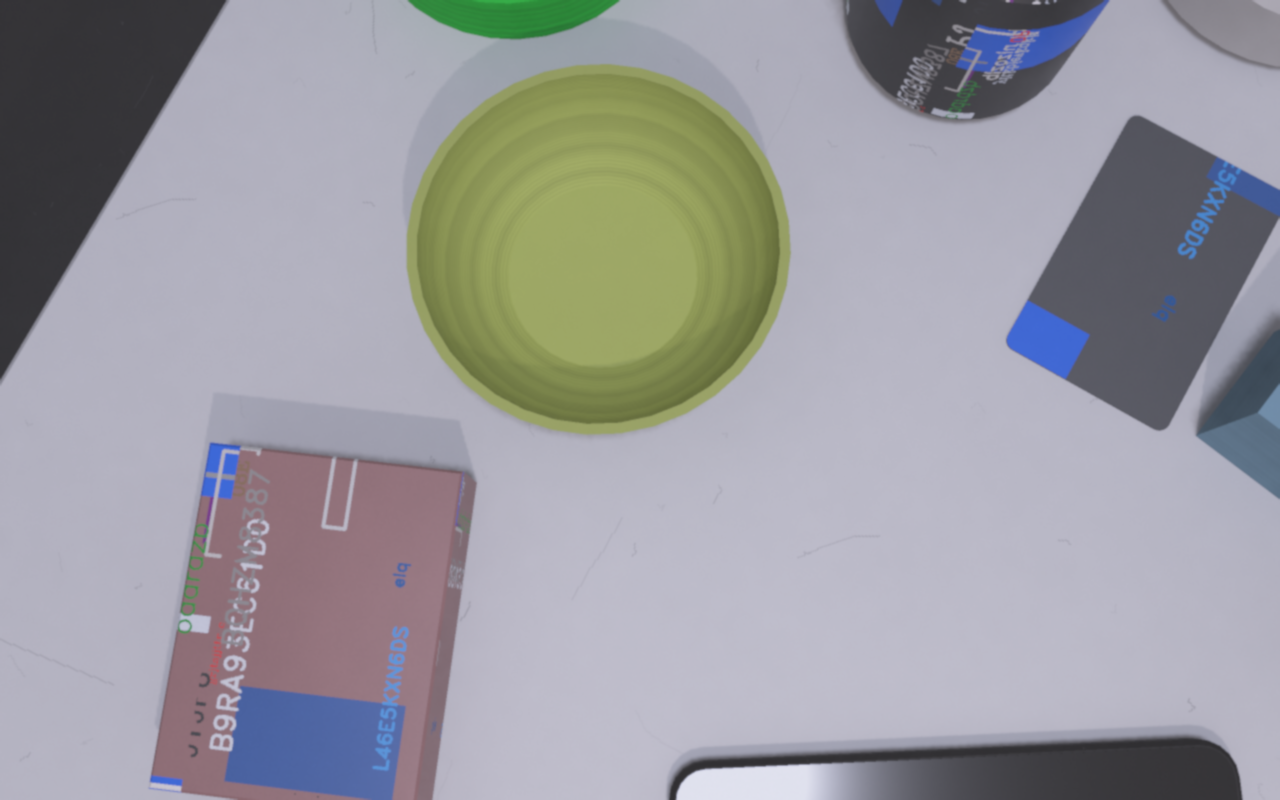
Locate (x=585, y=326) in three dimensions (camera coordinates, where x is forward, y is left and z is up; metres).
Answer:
(0.391, 0.016, 0.022)

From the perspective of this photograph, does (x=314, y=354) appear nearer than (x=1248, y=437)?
No

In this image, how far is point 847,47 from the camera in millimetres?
410

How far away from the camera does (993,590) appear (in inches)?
14.95

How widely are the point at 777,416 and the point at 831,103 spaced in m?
0.10

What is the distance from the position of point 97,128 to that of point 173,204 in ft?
3.05

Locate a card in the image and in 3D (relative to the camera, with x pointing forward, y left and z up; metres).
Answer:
[1147, 272], at (0.395, -0.154, 0.039)

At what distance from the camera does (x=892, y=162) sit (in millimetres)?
404

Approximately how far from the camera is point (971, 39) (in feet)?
1.15

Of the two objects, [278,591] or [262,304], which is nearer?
[278,591]

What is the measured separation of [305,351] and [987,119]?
22.2 centimetres

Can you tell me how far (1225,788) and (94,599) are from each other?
32.7cm

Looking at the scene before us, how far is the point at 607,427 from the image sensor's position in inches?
13.93

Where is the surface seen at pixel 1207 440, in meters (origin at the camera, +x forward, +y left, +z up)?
(0.384, -0.167, -0.012)

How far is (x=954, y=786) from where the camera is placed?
36.2 centimetres

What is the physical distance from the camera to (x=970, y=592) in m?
0.38

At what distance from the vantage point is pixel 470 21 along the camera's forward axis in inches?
15.90

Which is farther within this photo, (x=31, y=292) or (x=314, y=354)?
(x=31, y=292)
